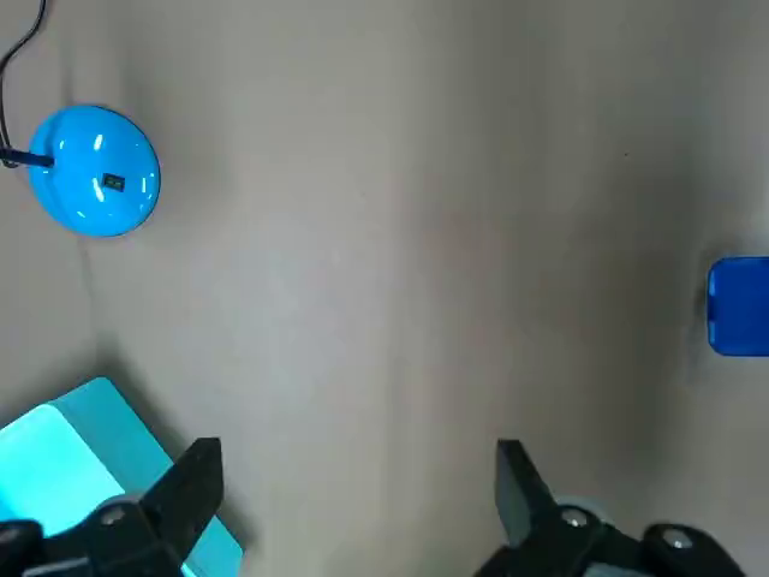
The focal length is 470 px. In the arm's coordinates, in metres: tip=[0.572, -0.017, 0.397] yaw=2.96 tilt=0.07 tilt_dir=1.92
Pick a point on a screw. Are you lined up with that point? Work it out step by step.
Screw: pixel (674, 537)
Spot straight below the gripper: (373, 275)
Error right in the picture ≈ 0.063 m
Error up in the picture ≈ 0.017 m (as if seen from straight overhead; perspective puts the point's pixel below the landing spot)
Picture right, in the arm's axes = (cos(yaw), sin(yaw)) = (cos(2.96), sin(2.96)) = (-0.984, 0.181)
Picture up, in the arm's axes = (-sin(yaw), cos(yaw)) = (-0.181, -0.984)
Move = error right * picture right + error up * picture up = 0.063 * (-0.984, 0.181) + 0.017 * (-0.181, -0.984) = (-0.065, -0.005) m
Target = tip + move = (0.572, -0.017) + (-0.065, -0.005) = (0.507, -0.022) m
Distance to move = sqrt((-0.065)^2 + (-0.005)^2) = 0.065 m
Lined up (within 0.02 m)? 0.065 >= 0.02, so no
